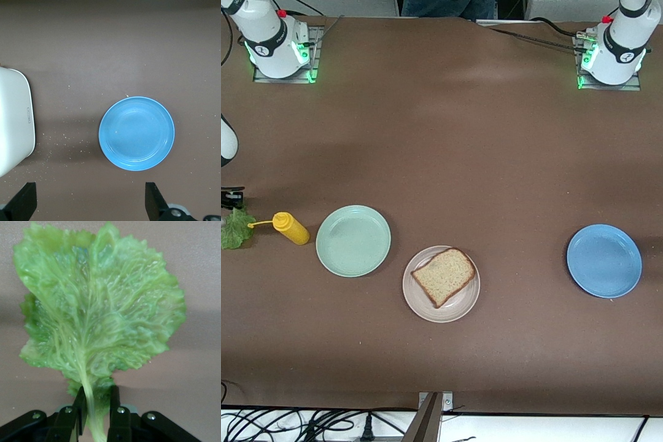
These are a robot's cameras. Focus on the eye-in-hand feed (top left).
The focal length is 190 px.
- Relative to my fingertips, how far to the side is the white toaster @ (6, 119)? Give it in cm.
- 16.8 centimetres left.
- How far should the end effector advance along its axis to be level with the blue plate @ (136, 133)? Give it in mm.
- Roughly 333 millimetres.
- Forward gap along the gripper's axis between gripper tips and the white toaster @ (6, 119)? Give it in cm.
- Roughly 17.7 centimetres.
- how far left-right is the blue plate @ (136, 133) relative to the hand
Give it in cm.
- 10.1 centimetres right.
